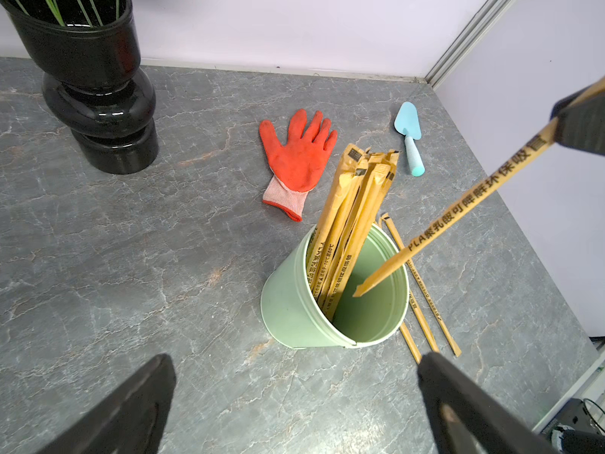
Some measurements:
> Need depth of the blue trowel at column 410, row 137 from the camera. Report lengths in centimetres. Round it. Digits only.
58
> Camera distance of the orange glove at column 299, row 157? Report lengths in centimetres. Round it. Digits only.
44
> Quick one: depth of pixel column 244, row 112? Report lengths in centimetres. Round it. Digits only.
45
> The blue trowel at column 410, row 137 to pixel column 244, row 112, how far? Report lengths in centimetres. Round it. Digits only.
37
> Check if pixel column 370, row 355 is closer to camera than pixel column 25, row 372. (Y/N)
N
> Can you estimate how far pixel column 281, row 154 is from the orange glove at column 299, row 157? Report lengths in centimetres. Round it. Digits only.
3
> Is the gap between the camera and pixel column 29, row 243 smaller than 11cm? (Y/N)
N
